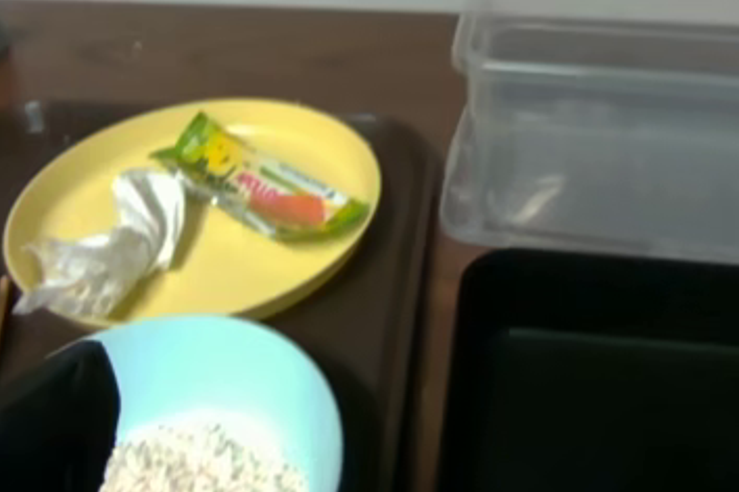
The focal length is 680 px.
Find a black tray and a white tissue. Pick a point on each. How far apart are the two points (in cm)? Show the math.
Black tray: pixel (612, 428), depth ≈ 26.1 cm
White tissue: pixel (97, 265), depth ≈ 28.5 cm
Gap across the image ≈ 21.9 cm
Depth gap = 28.5 - 26.1 = 2.4 cm
Straight-line distance = √(gap across the image² + depth gap²) = √(21.9² + 2.4²) = 22.0 cm
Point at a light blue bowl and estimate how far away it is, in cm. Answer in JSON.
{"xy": [195, 361], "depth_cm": 24.9}
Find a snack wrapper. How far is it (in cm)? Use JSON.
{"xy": [291, 207], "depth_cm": 35.4}
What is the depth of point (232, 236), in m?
0.349
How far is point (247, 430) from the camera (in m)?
0.248
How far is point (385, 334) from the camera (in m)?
0.299
